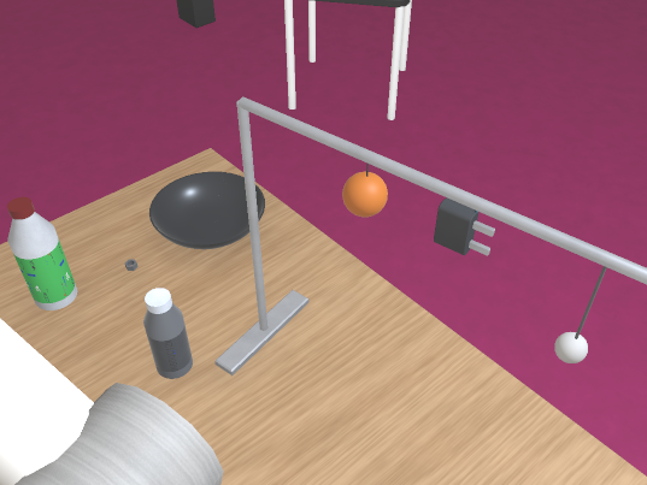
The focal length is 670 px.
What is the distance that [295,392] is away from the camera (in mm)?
845

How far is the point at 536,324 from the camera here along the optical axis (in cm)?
178.5

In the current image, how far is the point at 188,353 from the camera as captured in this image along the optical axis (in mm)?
854

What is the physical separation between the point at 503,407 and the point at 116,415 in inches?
26.36

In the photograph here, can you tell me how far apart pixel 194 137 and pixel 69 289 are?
1.555 metres

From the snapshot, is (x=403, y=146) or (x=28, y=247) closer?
(x=28, y=247)

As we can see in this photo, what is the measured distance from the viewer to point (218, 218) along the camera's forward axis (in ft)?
3.570

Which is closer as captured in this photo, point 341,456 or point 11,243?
point 341,456

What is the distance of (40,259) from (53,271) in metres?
0.030

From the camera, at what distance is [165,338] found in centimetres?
80.7

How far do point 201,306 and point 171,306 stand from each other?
153mm

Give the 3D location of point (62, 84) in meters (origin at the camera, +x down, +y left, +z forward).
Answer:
(-0.633, 1.049, 2.708)

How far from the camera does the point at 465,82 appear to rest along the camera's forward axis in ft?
8.932

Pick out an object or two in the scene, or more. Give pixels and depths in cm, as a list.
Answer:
- plug [459,228]: 56.8 cm
- bottle [40,256]: 88.1 cm
- ball [365,194]: 61.3 cm

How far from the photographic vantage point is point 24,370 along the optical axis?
0.256 metres

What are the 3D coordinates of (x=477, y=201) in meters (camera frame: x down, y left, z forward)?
(-0.034, -0.126, 0.551)

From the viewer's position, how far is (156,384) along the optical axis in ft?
2.805
